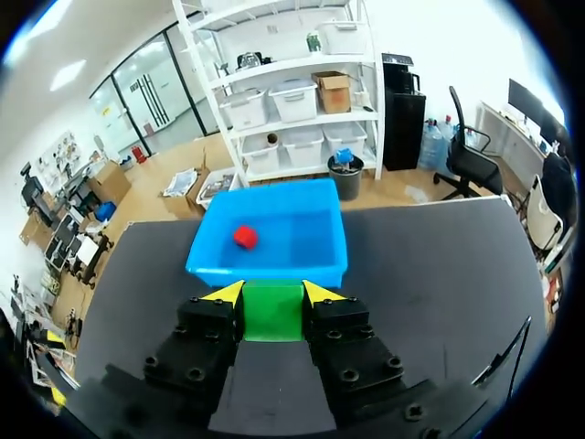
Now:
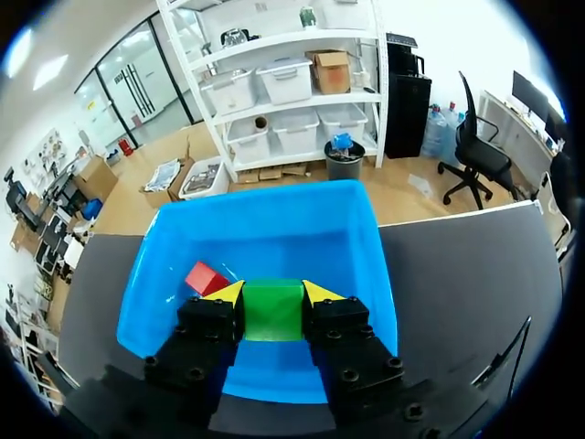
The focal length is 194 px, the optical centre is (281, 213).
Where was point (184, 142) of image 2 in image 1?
[199, 152]
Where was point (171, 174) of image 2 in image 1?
[188, 181]
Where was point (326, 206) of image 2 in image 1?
[317, 194]
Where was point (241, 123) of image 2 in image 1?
[254, 138]
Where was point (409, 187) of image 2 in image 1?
[405, 196]
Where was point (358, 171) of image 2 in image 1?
[358, 182]
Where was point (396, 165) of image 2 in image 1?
[394, 176]
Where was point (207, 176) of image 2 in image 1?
[222, 185]
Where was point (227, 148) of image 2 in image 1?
[240, 160]
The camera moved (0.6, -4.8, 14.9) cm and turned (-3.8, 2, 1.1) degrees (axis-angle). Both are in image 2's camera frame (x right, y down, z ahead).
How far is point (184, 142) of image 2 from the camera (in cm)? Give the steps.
Match in image 1: (199, 152)
Lens distortion: too large to triangulate
Depth ≈ 230.6 cm
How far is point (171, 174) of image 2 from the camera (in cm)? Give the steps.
Match in image 1: (188, 181)
Lens distortion: too large to triangulate
Depth ≈ 132.8 cm
